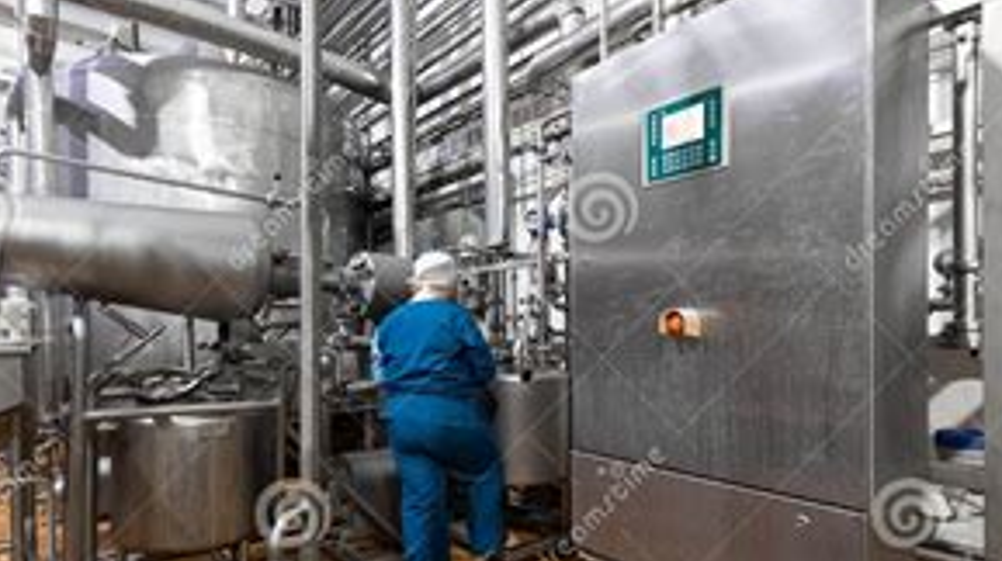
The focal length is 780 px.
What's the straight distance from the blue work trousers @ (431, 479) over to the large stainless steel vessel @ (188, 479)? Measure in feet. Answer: Approx. 3.6 ft.
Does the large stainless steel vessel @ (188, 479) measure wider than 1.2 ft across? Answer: Yep.
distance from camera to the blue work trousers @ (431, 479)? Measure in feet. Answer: Approx. 12.2 ft.
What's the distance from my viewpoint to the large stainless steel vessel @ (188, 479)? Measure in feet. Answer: Approx. 11.4 ft.
